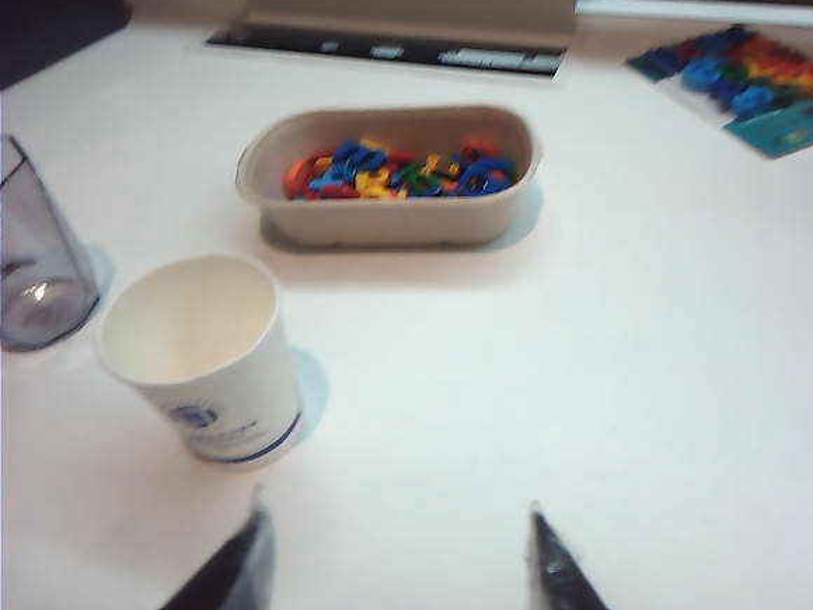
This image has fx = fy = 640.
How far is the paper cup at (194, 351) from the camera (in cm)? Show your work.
Actual size ≈ 9.2 cm
Opposite edges: (176, 262), (217, 461)
Size in pixels = √((217 − 176)² + (461 − 262)²) = 203 px
Depth = focal length × actual size ÷ size in pixels = 640 × 9.2 ÷ 203 = 29.0 cm
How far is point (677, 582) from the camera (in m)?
0.251
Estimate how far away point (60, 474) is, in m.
0.308
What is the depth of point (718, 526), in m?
0.266
